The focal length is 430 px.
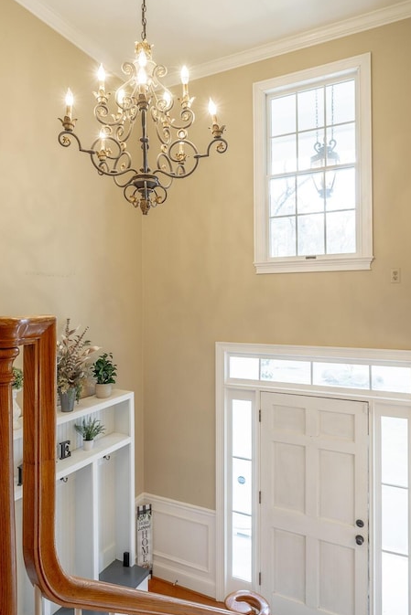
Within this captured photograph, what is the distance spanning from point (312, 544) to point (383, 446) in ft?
3.23

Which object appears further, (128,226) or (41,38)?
(128,226)

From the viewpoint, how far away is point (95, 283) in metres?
3.52

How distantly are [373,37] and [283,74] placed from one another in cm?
70

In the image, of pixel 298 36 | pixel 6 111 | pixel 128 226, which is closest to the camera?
pixel 6 111

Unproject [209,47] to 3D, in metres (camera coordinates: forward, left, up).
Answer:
(3.43, -0.03, 2.13)

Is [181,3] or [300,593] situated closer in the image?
[181,3]

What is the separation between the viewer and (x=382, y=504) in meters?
3.21

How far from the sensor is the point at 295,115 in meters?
3.50

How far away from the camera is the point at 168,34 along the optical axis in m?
3.26

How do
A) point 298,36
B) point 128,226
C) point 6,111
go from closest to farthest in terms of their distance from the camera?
1. point 6,111
2. point 298,36
3. point 128,226

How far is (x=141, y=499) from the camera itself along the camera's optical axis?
4.09m

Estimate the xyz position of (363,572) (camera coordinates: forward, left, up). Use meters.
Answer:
(3.23, -1.18, -1.98)

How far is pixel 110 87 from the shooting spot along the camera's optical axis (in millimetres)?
3683

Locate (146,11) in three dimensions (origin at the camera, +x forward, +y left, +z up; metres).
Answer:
(2.99, 0.42, 2.11)

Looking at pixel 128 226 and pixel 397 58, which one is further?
pixel 128 226

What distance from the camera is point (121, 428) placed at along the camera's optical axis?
3540 mm

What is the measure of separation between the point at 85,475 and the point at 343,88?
11.6 ft

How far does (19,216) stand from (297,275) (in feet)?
6.84

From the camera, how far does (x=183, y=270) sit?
12.8 ft

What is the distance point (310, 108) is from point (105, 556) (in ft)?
13.1

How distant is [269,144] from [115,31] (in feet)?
4.85

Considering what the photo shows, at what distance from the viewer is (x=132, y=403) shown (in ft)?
11.4
